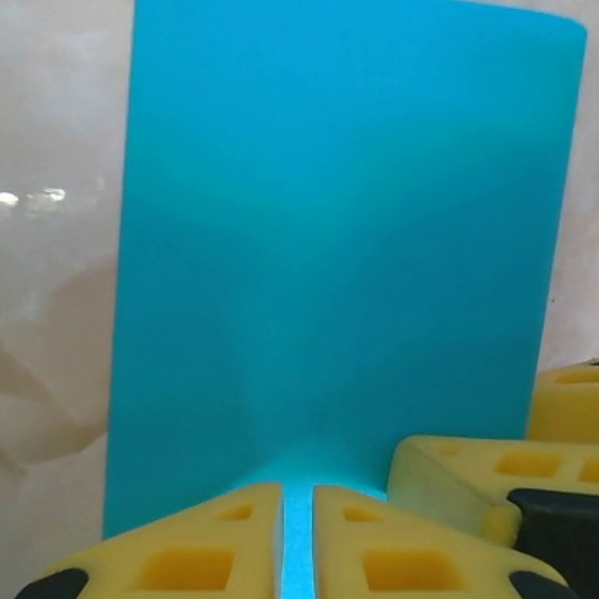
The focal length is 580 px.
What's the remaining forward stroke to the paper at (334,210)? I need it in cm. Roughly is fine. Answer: 3
